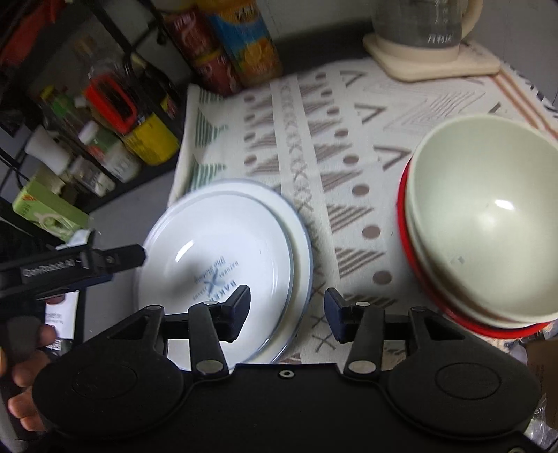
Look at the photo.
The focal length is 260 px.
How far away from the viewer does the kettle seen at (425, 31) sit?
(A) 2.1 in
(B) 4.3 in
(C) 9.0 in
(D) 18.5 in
(C) 9.0 in
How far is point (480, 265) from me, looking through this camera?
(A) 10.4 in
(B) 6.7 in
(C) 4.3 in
(B) 6.7 in
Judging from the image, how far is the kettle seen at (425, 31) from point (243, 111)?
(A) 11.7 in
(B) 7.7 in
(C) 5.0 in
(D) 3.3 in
(A) 11.7 in
